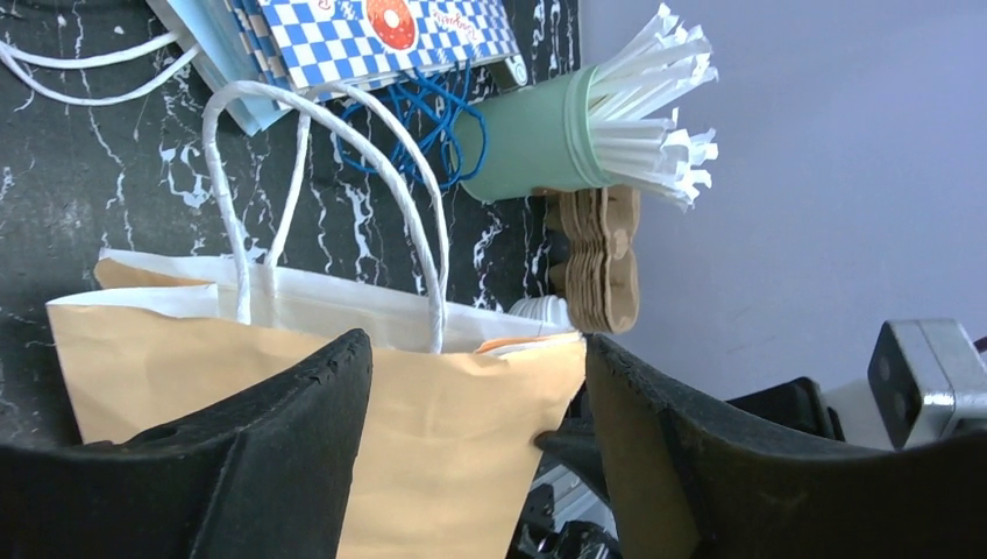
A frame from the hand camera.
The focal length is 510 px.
Left or right of the claw is the mint-green container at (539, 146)? Use a full sentence.
Relative to my fingers, the mint-green container is on my right.
Along the direction of approach, how far does the mint-green container lie ahead of the tips? (in cm) No need to be exact. Use a full sentence.
In the gripper's forward direction, the gap from the tips to the mint-green container measures 30 centimetres.
Find the left/right offset of the bag at (158, 354) relative to the tips of the gripper. (in cm) No need to be exact. Use a full sentence.
The side-to-side move that centers the gripper on the bag at (158, 354) is 12 centimetres left.
